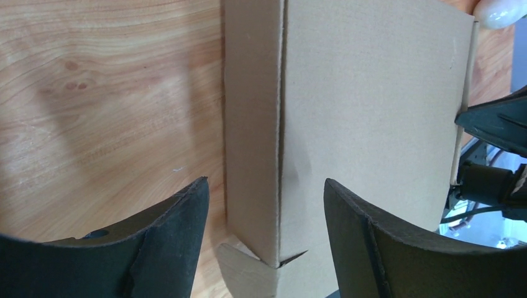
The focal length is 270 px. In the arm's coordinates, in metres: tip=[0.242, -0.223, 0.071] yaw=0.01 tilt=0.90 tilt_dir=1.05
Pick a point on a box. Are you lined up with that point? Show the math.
Box: at (348, 69)
Spot straight below the gripper: (233, 169)
Gap right in the picture ≈ 0.061 m
Gap up in the picture ≈ 0.066 m
Picture right, in the arm's axes = (cos(yaw), sin(yaw)) = (cos(0.01), sin(0.01)) = (1.000, 0.010)
Picture up, in the arm's axes = (-sin(yaw), cos(yaw)) = (-0.010, 1.000)
Move = gap right × picture right + gap up × picture up = 0.061 × (1.000, 0.010) + 0.066 × (-0.010, 1.000) = (0.060, 0.067) m
Target = tip + move = (0.242, -0.223) + (0.060, 0.067) = (0.302, -0.156) m
Length of the move = √(0.060² + 0.067²) = 0.090 m
Lined up (within 0.02 m)? 0.090 ≥ 0.02, so no
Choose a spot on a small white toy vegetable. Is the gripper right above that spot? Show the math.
Small white toy vegetable: at (494, 18)
Spot straight below the gripper: (233, 169)
Gap right in the picture ≈ 0.400 m
Gap up in the picture ≈ 0.173 m
Picture right, in the arm's axes = (cos(yaw), sin(yaw)) = (cos(0.01), sin(0.01)) = (1.000, 0.010)
Picture up, in the arm's axes = (-sin(yaw), cos(yaw)) = (-0.010, 1.000)
Move = gap right × picture right + gap up × picture up = 0.400 × (1.000, 0.010) + 0.173 × (-0.010, 1.000) = (0.398, 0.177) m
Target = tip + move = (0.242, -0.223) + (0.398, 0.177) = (0.640, -0.046) m
Length of the move = √(0.398² + 0.177²) = 0.436 m
Lined up (within 0.02 m)? 0.436 ≥ 0.02, so no
